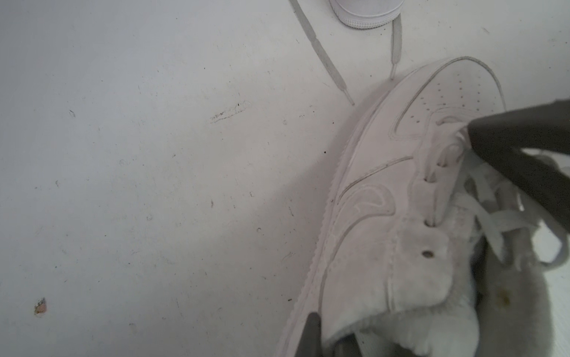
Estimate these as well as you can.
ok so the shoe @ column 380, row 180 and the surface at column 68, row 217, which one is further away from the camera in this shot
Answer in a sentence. From the camera's viewpoint, the farther of the shoe @ column 380, row 180 and the surface at column 68, row 217 is the surface at column 68, row 217.
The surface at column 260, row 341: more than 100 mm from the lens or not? yes
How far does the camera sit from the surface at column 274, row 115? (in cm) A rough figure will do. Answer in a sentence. The depth of the surface at column 274, row 115 is 24 cm.
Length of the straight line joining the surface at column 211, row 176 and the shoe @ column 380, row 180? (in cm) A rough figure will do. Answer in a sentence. The distance of the surface at column 211, row 176 from the shoe @ column 380, row 180 is about 16 cm.
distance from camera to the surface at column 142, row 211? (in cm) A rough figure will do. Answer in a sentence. In this image, the depth of the surface at column 142, row 211 is roughly 23 cm.
